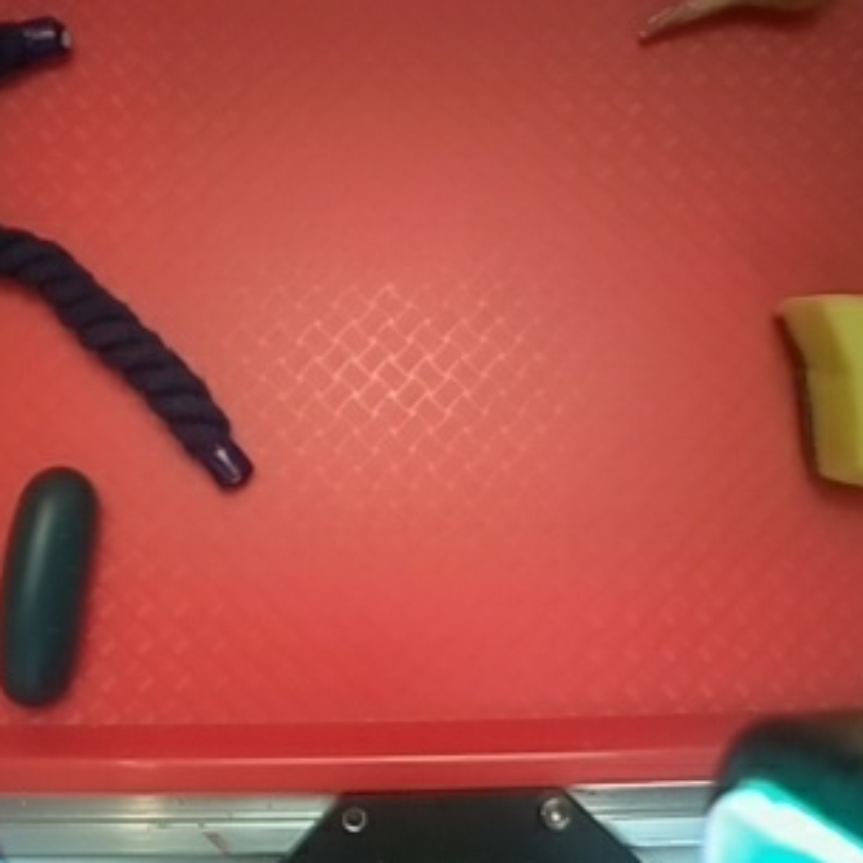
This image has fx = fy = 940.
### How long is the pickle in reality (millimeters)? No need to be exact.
76 mm

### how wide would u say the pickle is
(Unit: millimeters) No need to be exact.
26 mm

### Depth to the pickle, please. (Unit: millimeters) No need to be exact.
295 mm

